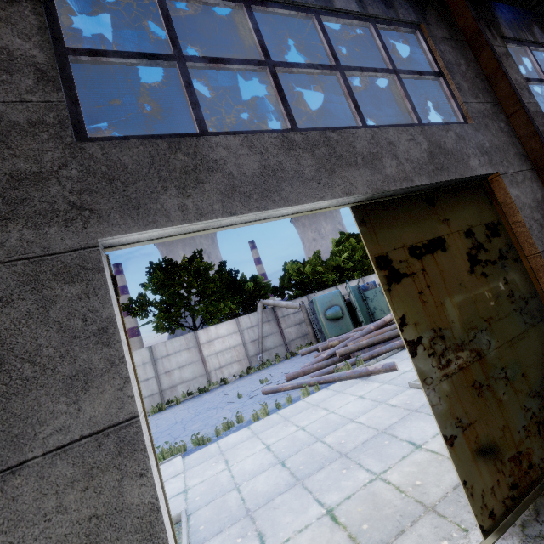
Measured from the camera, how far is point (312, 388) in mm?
10195

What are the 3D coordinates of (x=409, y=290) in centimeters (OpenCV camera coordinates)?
(170, 23, 337)

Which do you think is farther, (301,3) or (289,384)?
(289,384)

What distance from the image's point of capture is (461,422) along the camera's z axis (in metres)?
3.11

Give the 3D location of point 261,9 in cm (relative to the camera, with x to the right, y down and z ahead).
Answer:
(-14, -354, 367)

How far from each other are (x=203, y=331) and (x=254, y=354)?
12.6 feet

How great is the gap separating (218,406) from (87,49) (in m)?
12.6

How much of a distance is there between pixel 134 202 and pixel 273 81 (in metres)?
2.34

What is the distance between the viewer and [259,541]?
3947 millimetres

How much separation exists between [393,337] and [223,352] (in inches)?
432

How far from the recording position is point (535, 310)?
405 centimetres

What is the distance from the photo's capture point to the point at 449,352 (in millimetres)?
3316

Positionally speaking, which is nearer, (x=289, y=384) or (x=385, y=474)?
(x=385, y=474)

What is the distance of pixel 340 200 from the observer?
318 centimetres

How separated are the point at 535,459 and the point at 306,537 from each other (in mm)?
3092

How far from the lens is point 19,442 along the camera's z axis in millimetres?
1724

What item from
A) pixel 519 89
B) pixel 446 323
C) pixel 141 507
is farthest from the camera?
pixel 519 89

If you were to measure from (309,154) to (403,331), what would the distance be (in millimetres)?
2326

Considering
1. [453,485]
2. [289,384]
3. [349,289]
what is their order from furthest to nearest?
[349,289] → [289,384] → [453,485]

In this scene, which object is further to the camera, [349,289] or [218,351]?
[218,351]

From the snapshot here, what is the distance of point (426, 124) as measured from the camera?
13.6 ft

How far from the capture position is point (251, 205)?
271 centimetres

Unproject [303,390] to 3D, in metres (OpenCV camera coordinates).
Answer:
(1.09, 4.15, 9.52)
